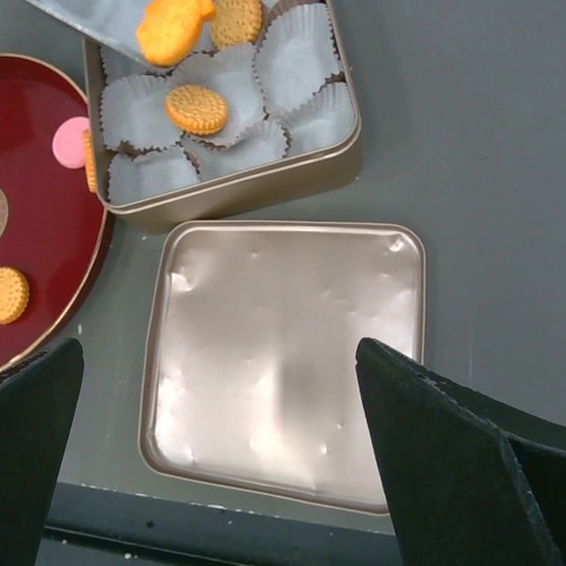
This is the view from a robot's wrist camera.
Sweeping the orange fish-shaped cookie at pixel column 168, row 32 farther from the pink cookie at pixel column 68, row 150: fingers go on which side of the orange fish-shaped cookie at pixel column 168, row 32, left or right, in the camera view? -> left
Imagine walking toward the camera from a point far beyond both objects along its line of sight. Which would you reach first, the orange fish-shaped cookie at pixel column 168, row 32 or the round orange cookie at pixel column 2, row 294? -> the round orange cookie
Seen from the camera, is the motion left or right when the hand shifts sideways from where the orange fish-shaped cookie at pixel column 168, row 32 is to where the pink cookie at pixel column 68, row 150 is? -> left
Someone ordered these by distance from the lens, farthest first: the round orange cookie at pixel column 2, row 294, then the orange fish-shaped cookie at pixel column 168, row 32. Is that correct or wrong? -> correct
